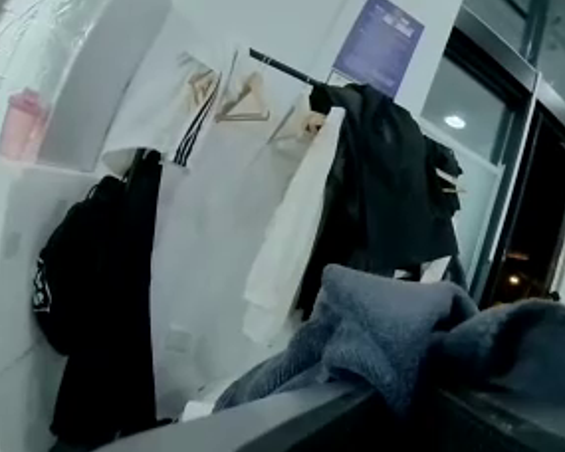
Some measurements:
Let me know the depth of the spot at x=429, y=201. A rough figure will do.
817 mm or so.
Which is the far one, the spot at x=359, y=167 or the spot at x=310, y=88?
the spot at x=310, y=88
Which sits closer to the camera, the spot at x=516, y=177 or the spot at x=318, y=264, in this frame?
It looks like the spot at x=318, y=264 is nearer.
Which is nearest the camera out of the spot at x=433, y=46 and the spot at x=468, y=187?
The spot at x=433, y=46 is nearer the lens.
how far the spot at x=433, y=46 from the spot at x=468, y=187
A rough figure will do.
Best guess: 914 mm.
